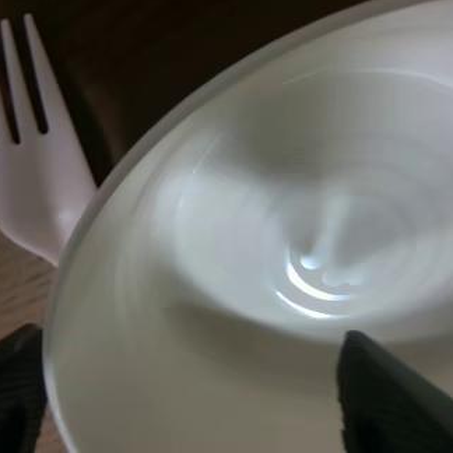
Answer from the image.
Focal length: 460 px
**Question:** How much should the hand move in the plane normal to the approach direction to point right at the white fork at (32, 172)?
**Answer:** 3.4 cm left, 3.5 cm up

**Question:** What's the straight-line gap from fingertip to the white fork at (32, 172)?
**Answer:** 5.3 cm

